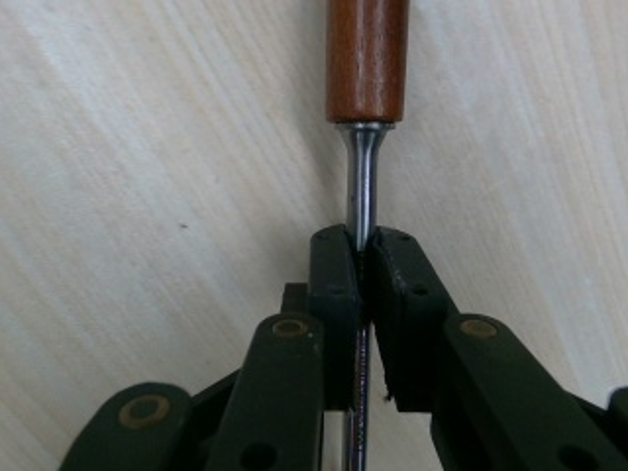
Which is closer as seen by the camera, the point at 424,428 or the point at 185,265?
the point at 185,265

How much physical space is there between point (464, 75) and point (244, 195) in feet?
0.213

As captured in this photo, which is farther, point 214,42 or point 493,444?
point 214,42

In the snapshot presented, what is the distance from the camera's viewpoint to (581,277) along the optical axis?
129 mm

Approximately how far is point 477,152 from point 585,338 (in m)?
0.073

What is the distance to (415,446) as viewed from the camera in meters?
0.137

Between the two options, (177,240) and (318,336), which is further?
(177,240)

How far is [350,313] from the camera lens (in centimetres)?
7.3

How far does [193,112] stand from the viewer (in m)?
0.104

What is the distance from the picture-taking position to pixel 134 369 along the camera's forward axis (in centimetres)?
11.8

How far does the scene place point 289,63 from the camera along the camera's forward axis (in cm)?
10.4

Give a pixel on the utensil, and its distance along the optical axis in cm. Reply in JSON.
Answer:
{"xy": [360, 185], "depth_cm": 8.6}

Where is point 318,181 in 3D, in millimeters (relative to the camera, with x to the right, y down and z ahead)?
(1, -14, 112)

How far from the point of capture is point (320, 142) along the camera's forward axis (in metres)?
0.109

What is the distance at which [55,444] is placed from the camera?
12.1 cm

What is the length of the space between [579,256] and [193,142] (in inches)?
4.59

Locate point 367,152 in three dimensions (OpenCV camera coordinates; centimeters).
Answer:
(1.1, -1.6, 8.4)

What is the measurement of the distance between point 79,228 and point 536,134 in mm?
123
